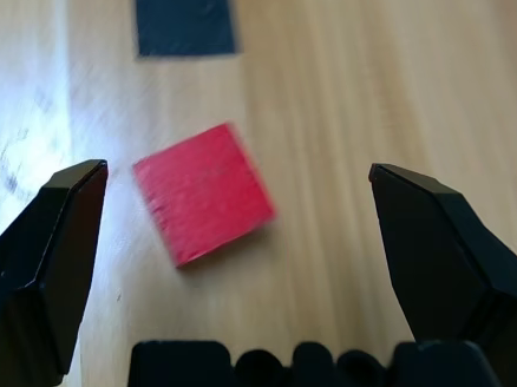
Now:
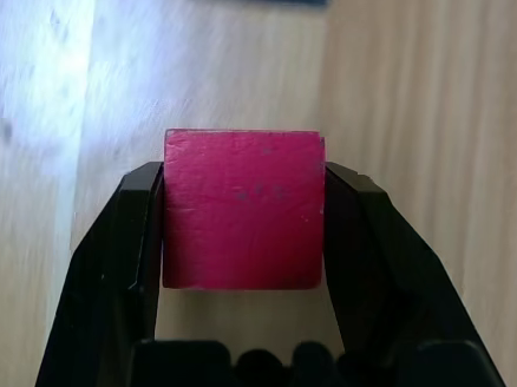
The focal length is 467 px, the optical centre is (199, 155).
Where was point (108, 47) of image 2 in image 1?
[83, 108]
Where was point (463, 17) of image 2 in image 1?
[334, 44]
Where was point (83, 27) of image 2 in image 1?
[61, 97]
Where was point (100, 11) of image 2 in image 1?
[73, 83]
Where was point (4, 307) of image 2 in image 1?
hidden
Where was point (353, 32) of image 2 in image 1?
[261, 67]
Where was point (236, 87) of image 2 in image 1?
[185, 119]
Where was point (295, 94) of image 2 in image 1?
[230, 116]
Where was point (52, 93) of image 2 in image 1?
[44, 148]
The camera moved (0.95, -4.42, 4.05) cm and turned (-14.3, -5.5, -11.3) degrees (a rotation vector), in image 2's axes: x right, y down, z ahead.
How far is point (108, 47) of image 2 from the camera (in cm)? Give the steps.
In image 1: (83, 108)
Lens distortion: small
Without the rotation = (83, 108) rotated by (14.3, 5.5, 11.3) degrees = (147, -32)
Parallax in y = -32 - 47 = -79 px
Pixels from centre = -32 - 155 = -187 px
Depth = (focal length · move down - pixels from centre · move ahead) / parallax = (467 · (-4.42) - (-187) · 4.05) / (-79) = (-2064.14 - (-757.35)) / (-79) = -1306.79 / (-79) = 16.5 cm
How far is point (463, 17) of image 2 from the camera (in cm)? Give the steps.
In image 1: (334, 44)
Lens distortion: small
Without the rotation = (334, 44) rotated by (14.3, 5.5, 11.3) degrees = (434, -57)
Parallax in y = -57 - 17 = -74 px
Pixels from centre = -57 - 155 = -212 px
Depth = (focal length · move down - pixels from centre · move ahead) / parallax = (467 · (-4.42) - (-212) · 4.05) / (-74) = (-2064.14 - (-858.6)) / (-74) = -1205.54 / (-74) = 16.3 cm
